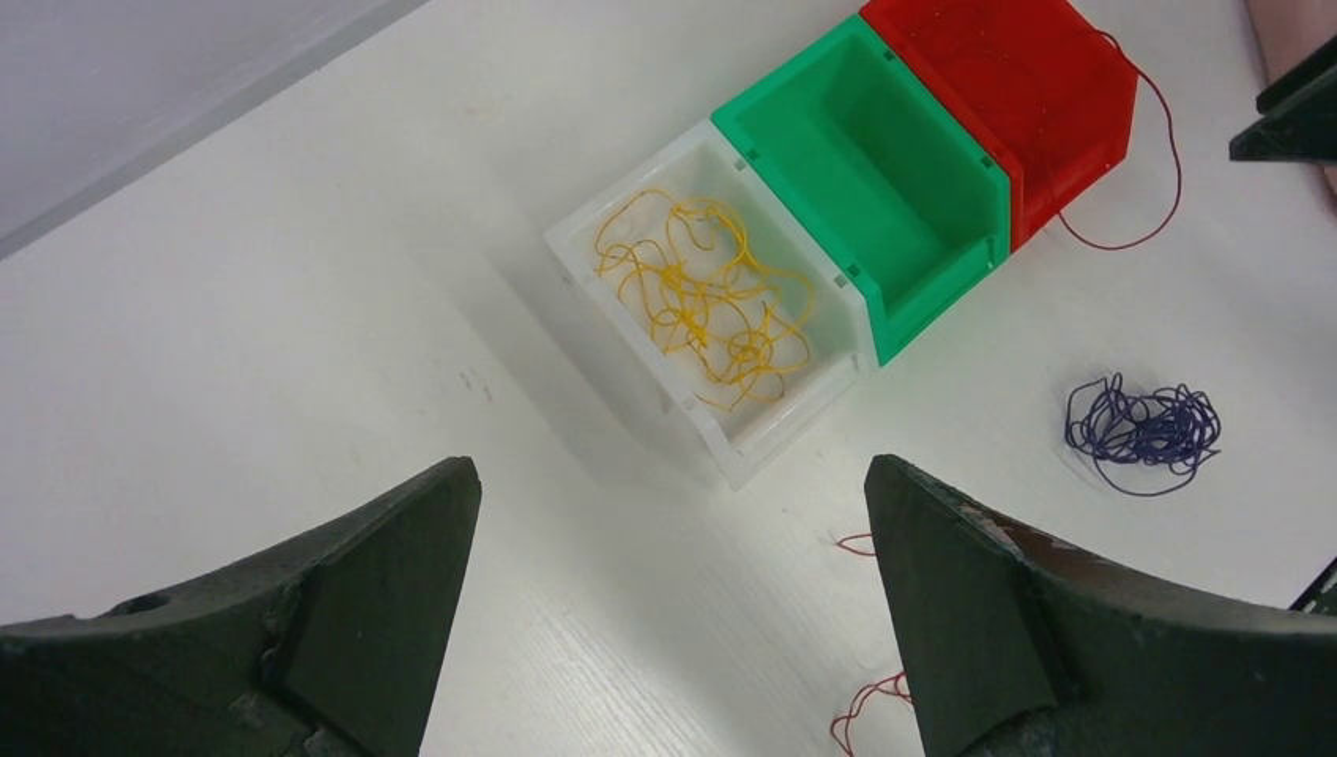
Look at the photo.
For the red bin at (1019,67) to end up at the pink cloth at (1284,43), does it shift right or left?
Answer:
right
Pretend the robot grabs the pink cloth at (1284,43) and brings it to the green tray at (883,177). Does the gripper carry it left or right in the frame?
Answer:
left
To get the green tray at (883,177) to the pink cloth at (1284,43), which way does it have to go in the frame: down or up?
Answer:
up
